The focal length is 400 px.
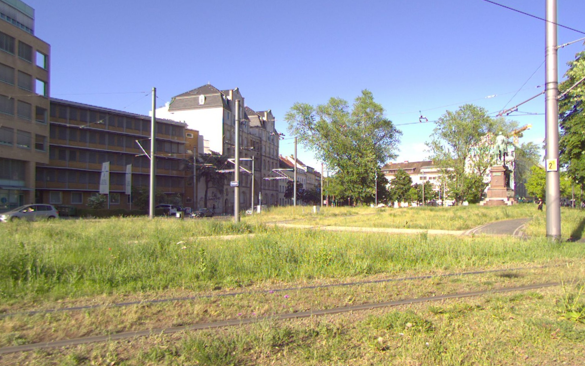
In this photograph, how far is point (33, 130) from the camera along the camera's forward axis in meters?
50.3

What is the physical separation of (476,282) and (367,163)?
6145 centimetres

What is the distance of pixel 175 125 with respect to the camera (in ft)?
245

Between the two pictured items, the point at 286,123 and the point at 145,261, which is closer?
the point at 145,261

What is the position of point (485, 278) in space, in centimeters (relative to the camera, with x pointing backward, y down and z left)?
(-747, 171, -360)

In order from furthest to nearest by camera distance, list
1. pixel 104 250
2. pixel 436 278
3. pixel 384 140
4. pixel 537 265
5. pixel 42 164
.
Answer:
1. pixel 384 140
2. pixel 42 164
3. pixel 537 265
4. pixel 104 250
5. pixel 436 278

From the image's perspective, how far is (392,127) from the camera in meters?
75.8

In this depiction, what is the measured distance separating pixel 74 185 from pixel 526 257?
63123 mm

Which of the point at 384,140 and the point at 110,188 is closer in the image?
the point at 110,188

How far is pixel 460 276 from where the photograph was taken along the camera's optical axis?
7904 millimetres

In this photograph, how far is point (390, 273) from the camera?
27.3 feet

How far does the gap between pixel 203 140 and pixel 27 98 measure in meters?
33.3

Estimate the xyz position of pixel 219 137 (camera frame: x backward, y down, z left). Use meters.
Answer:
(-77.78, -8.55, 14.35)

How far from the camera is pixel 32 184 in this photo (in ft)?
163

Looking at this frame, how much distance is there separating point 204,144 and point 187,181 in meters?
7.84

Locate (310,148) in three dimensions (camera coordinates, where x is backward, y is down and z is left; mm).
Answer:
(-72565, -6011, -3291)

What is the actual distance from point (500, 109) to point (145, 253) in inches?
671

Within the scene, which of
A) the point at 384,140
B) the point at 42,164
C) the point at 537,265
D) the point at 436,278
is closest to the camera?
the point at 436,278

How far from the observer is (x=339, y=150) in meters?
72.6

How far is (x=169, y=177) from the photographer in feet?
240

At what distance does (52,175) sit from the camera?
57.4 m

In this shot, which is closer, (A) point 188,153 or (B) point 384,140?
(A) point 188,153

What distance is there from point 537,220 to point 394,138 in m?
53.5
